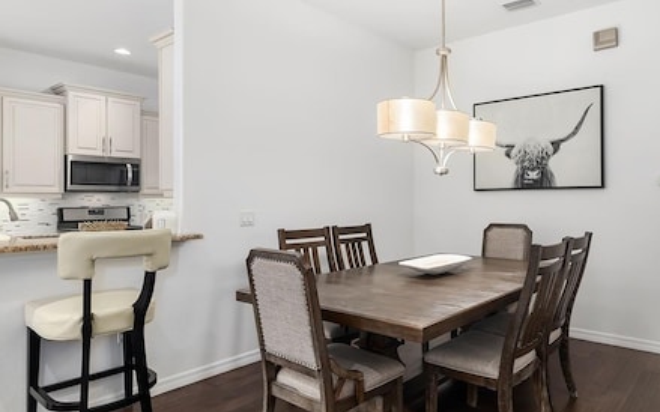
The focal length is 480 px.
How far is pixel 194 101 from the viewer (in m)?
3.26

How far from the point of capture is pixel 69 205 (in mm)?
5792

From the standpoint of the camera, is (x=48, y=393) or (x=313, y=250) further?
(x=313, y=250)

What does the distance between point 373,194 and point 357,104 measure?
0.87 meters

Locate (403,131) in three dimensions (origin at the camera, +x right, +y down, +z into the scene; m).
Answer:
(0.39, -0.39, 2.46)

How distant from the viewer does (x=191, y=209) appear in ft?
10.6

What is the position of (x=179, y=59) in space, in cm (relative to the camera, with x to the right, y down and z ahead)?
(-95, -94, 322)

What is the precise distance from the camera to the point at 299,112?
394 cm

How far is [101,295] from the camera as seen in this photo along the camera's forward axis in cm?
257

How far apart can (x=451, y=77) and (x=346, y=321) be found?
11.5 ft

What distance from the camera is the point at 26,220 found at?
5.48m

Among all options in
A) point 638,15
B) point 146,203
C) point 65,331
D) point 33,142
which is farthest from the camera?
point 146,203

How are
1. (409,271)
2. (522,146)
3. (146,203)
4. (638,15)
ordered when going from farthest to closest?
(146,203), (522,146), (638,15), (409,271)

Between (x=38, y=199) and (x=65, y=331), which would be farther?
(x=38, y=199)

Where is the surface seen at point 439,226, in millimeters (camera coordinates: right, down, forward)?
(1154, 213, 4863)

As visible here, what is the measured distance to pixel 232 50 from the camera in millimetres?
3468

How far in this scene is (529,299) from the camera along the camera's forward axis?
6.19 ft

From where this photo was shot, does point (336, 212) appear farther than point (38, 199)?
No

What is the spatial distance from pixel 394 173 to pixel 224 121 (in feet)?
6.58

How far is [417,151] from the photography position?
5.07m

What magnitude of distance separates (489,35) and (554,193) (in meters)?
1.64

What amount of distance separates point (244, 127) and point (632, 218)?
3100 mm

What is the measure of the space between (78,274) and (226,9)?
2.12 m
